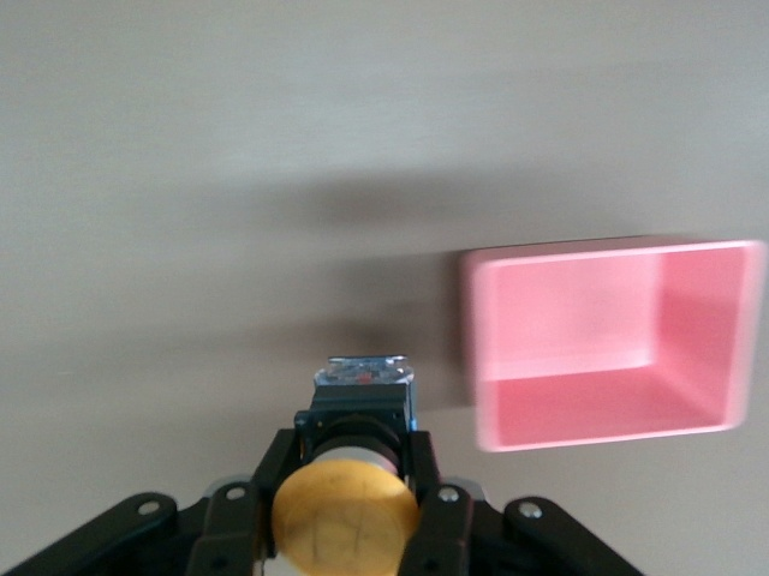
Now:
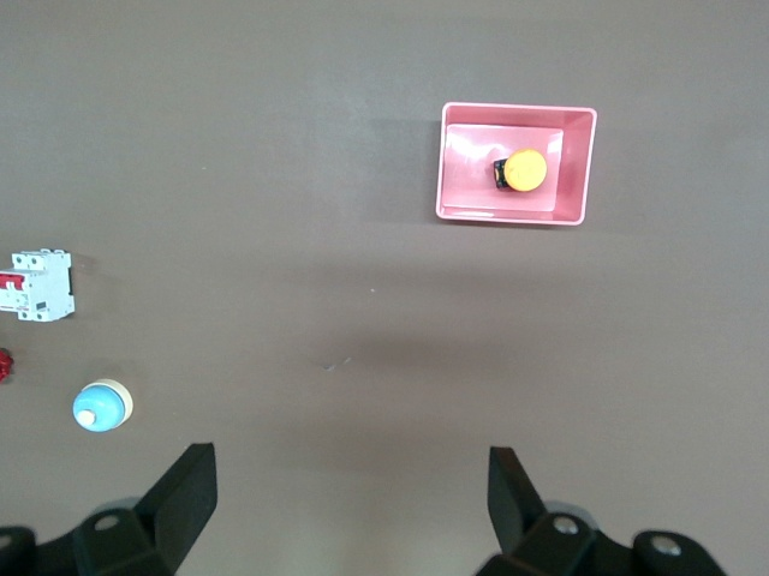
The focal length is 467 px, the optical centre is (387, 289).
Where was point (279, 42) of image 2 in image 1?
[158, 153]
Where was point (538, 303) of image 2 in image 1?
[630, 493]
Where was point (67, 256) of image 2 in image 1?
out of view
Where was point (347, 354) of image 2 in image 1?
out of view
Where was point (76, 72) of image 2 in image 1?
out of view
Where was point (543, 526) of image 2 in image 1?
on the gripper
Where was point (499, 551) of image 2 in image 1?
on the gripper
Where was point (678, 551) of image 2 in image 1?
on the gripper
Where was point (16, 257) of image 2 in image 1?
out of view
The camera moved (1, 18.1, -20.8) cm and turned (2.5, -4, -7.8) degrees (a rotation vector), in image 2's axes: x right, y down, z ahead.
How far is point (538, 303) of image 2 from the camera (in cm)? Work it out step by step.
Same point in image 1: (630, 493)
Lens distortion: small
Without the rotation = (630, 493) rotated by (-2.5, 4, 7.8) degrees = (645, 562)
Shift in y = 562 − 303 = 259 px
Pixels from centre = 562 − 289 = 273 px
Depth = (focal length × move down − pixels from centre × move ahead) ÷ shift = (467 × 18.1 − 273 × (-20.8)) ÷ 259 = (8452.7 − (-5678.4)) ÷ 259 = 14131.1 ÷ 259 = 54.6 cm
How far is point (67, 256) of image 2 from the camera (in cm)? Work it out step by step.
Same point in image 1: out of view, so can't triangulate
Depth ≈ 55.0 cm
